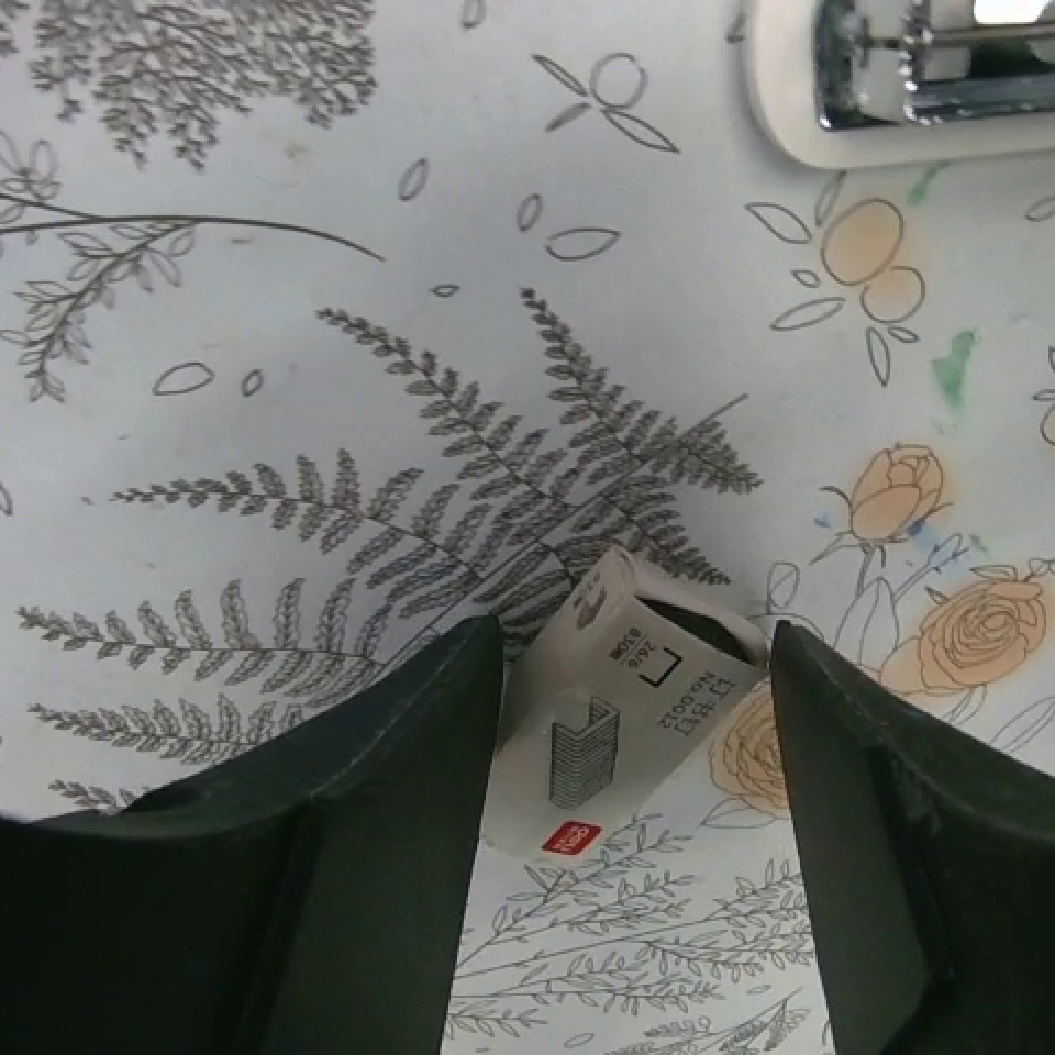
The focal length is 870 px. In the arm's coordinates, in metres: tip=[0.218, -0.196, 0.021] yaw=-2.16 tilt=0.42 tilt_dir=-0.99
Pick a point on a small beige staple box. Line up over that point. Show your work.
Small beige staple box: at (640, 664)
Where the gripper would land: (636, 639)
Offset right in the image ~ -0.001 m
Offset up in the image ~ 0.004 m
Image right, in the arm's axes = (cos(yaw), sin(yaw)) = (cos(-2.16), sin(-2.16)) = (-0.556, -0.831)
Image up, in the arm's axes = (-sin(yaw), cos(yaw)) = (0.831, -0.556)
Move = offset right * image right + offset up * image up = -0.001 * (-0.556, -0.831) + 0.004 * (0.831, -0.556) = (0.004, -0.001) m
Target = tip + move = (0.218, -0.196) + (0.004, -0.001) = (0.222, -0.197) m
Distance to move = sqrt(0.004**2 + (-0.001)**2) = 0.004 m
Lined up before moving (within 0.02 m)? 0.004 < 0.02, so yes
